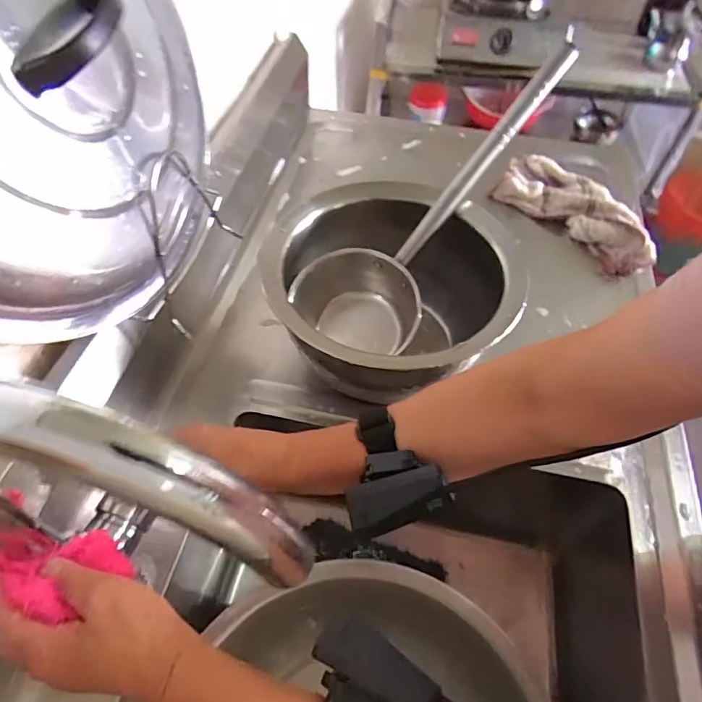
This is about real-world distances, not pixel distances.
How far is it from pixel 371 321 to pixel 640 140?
1.102 metres

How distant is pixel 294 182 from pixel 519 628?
27.58 inches

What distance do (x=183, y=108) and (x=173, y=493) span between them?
1.311ft

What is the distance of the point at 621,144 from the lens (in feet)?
4.401

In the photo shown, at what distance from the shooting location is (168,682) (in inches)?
11.33

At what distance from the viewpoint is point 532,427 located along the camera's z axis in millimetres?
350

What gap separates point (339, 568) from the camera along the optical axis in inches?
22.24

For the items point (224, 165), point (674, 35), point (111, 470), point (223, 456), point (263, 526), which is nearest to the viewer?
point (111, 470)

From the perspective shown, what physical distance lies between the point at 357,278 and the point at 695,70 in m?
1.077

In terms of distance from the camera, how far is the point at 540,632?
2.060 ft

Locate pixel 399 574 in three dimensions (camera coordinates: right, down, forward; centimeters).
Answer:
(5.3, 24.0, 55.8)

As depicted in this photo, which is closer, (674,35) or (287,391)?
(287,391)

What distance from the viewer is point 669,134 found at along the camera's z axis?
1265 millimetres

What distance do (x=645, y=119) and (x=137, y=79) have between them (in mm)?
1354

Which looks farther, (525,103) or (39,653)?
(525,103)

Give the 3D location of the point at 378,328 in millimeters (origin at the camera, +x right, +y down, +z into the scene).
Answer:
(35, -28, 644)

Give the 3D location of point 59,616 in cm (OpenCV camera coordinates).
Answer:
(-17.0, 15.5, 30.3)

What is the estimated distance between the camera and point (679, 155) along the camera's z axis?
4.108 feet

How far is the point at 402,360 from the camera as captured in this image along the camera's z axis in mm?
439

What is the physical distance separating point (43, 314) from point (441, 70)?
44.80 inches

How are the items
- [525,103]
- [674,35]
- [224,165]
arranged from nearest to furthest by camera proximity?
[525,103], [224,165], [674,35]

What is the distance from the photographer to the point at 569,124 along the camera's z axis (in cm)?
160.7

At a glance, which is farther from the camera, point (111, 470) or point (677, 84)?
point (677, 84)
